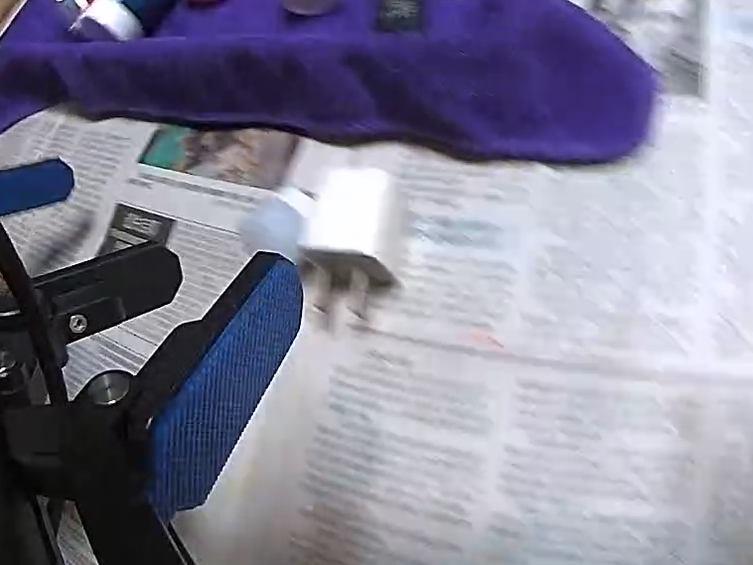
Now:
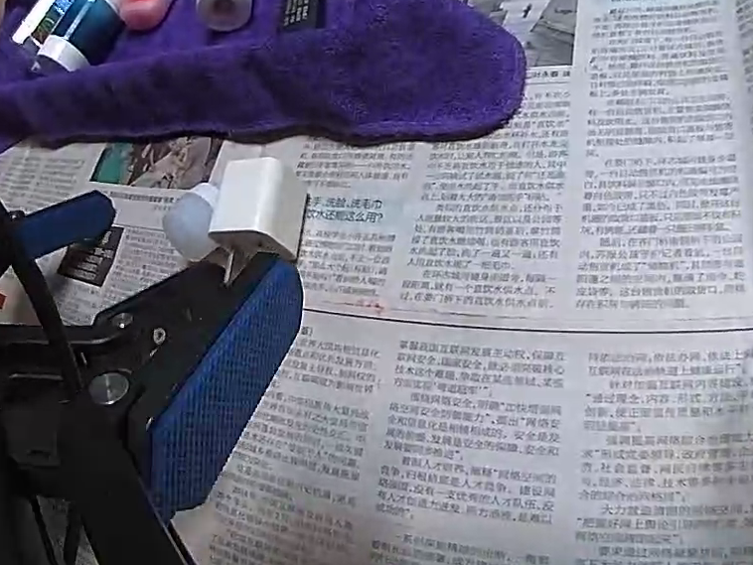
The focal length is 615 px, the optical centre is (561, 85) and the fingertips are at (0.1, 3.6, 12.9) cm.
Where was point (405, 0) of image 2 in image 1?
[539, 11]
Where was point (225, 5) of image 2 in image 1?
out of view
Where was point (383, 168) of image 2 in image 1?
[498, 190]
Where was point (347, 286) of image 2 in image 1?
[458, 317]
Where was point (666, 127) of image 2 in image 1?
out of view
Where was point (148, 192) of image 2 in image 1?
[210, 184]
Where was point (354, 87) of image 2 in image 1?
[476, 100]
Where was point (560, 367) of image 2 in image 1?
[695, 416]
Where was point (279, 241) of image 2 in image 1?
[385, 265]
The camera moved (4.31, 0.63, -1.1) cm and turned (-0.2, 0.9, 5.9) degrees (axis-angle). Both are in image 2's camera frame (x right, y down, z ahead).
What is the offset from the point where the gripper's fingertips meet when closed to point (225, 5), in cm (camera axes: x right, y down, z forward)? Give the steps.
Same point in image 1: out of view, so can't triangulate
Depth ≈ 25.8 cm
Right of the camera ≈ -16.0 cm
Down from the camera ≈ -3.8 cm
From the fingertips = (right, down, depth) - fingertips = (-16.0, -3.8, 25.8) - (0.1, 3.6, 12.9) = (-16.1, -7.4, 12.9) cm
If I closed now, would that point be between the fingertips? no
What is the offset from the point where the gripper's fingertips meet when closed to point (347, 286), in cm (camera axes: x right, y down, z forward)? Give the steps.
Same point in image 1: (458, 317)
Lens distortion: too large to triangulate
Depth ≈ 18.2 cm
Right of the camera ≈ -6.9 cm
Down from the camera ≈ 6.5 cm
From the fingertips = (right, down, depth) - fingertips = (-6.9, 6.5, 18.2) - (0.1, 3.6, 12.9) = (-7.0, 2.9, 5.3) cm
If I closed now, would that point be between the fingertips? no
